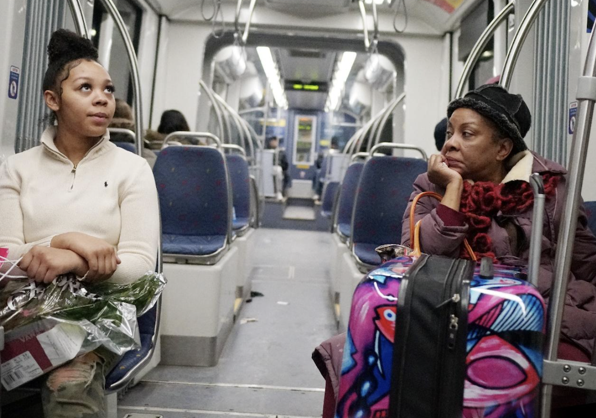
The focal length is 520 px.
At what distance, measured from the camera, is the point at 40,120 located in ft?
5.88

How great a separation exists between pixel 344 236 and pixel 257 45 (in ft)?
5.06

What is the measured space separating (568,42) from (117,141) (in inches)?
75.7

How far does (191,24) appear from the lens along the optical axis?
3.83 m

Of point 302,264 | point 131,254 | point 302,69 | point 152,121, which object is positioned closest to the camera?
point 131,254

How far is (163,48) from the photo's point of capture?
12.1 ft

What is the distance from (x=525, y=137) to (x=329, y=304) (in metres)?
2.08

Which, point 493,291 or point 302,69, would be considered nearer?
point 493,291

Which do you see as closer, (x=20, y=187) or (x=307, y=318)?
(x=20, y=187)

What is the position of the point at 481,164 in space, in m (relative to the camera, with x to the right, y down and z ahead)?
(0.52, -0.13, 1.47)

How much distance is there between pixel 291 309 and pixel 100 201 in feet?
8.21

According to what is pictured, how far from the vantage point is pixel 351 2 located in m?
3.27

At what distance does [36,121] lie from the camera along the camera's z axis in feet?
5.90

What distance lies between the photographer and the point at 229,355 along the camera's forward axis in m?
2.77

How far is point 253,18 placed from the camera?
11.6 ft

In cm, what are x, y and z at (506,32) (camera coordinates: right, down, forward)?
(104, -88, 261)

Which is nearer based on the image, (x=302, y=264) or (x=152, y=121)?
(x=152, y=121)

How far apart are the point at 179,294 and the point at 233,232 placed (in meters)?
1.05

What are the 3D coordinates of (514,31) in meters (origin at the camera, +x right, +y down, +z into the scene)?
(0.93, -0.76, 2.24)

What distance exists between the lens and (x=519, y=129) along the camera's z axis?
147 centimetres

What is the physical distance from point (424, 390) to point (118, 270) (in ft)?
2.70

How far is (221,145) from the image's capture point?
3053 mm

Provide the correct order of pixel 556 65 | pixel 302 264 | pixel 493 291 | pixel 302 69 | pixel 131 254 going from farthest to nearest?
pixel 302 69 > pixel 302 264 > pixel 556 65 > pixel 131 254 > pixel 493 291
